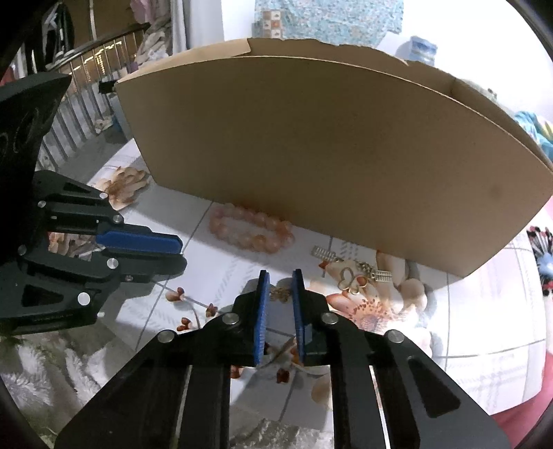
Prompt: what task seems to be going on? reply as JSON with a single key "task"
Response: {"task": "picking up small trinkets from the table"}

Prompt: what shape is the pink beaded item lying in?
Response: It's lying in a rough oval loop.

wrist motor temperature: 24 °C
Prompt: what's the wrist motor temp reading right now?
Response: The wrist motor is at 24 °C.

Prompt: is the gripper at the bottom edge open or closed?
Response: nearly closed, narrow gap

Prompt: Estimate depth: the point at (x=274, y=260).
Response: 0.138 m

